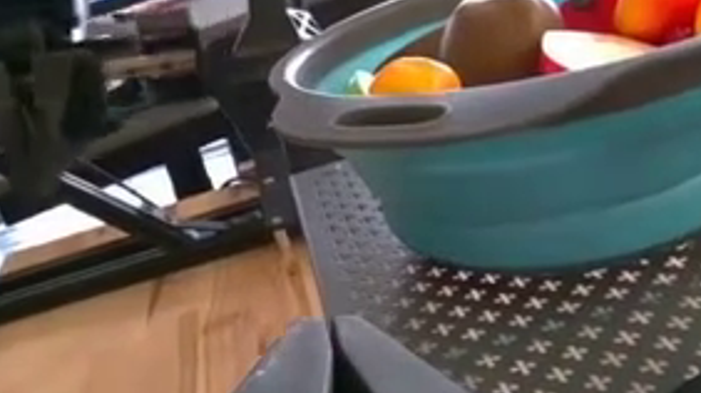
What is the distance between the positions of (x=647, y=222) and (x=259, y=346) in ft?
1.127

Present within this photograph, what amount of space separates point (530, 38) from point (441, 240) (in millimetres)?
73

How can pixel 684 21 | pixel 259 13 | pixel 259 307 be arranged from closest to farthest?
pixel 684 21 < pixel 259 307 < pixel 259 13

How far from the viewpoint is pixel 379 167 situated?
0.875 feet

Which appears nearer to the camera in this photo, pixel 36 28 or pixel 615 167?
pixel 615 167

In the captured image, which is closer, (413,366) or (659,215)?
(413,366)

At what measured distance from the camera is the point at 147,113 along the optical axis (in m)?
1.000

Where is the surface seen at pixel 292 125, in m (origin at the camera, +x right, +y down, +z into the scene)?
(-0.018, -0.021, 0.239)

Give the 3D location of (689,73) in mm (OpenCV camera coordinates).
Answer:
(85, -31, 215)

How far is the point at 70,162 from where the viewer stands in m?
0.418

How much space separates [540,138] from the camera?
226mm

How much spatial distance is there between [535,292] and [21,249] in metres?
0.673

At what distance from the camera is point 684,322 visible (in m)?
0.245

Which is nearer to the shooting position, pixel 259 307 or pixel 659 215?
pixel 659 215

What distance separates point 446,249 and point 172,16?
0.221m

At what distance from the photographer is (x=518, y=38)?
279 millimetres

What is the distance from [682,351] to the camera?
23.0cm

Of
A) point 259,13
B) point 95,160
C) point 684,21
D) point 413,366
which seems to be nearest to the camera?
point 413,366

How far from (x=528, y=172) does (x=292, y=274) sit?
0.418 metres

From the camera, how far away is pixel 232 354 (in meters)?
0.549

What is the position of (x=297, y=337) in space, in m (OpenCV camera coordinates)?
(-0.007, 0.017, 0.097)

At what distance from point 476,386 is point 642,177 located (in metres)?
0.078

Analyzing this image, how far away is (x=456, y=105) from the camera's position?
0.216 m
